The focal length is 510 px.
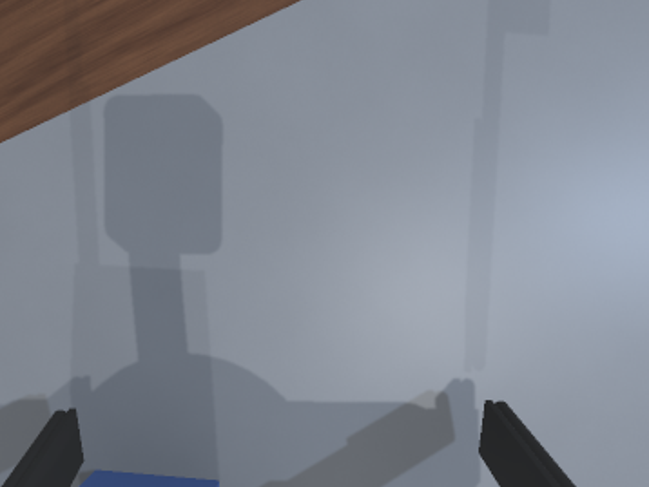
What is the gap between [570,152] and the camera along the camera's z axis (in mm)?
155

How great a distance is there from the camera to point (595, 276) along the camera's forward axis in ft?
0.509

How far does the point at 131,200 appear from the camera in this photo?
15.0cm

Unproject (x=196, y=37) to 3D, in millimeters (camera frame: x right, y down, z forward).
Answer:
(-38, -61, 152)

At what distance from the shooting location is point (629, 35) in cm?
15.6

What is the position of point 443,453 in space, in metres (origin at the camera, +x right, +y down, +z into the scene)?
(0.035, 0.063, 0.153)

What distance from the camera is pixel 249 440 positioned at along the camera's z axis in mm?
151

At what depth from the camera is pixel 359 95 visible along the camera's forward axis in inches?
6.03

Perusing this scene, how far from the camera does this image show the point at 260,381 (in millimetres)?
151

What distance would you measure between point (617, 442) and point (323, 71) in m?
0.139

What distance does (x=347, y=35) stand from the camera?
15.3cm

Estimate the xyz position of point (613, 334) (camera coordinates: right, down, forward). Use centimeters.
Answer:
(8.3, 2.7, 15.5)

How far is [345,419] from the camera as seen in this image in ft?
0.498
